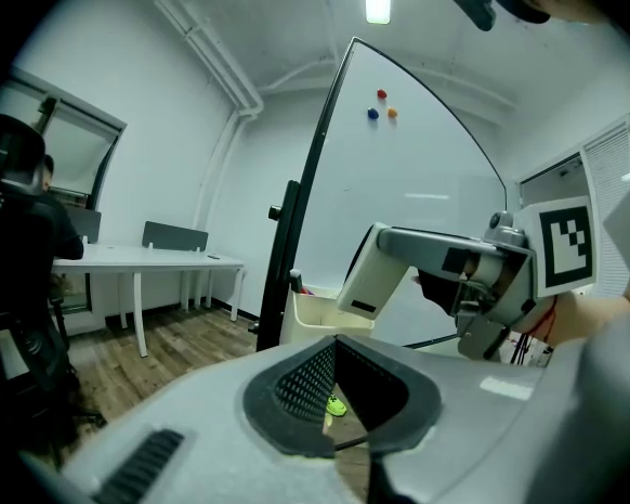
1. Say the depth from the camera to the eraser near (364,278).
Roughly 166 mm from the viewpoint.
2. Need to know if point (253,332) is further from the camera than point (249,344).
no
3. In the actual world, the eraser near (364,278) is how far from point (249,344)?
They're about 1758 mm apart.
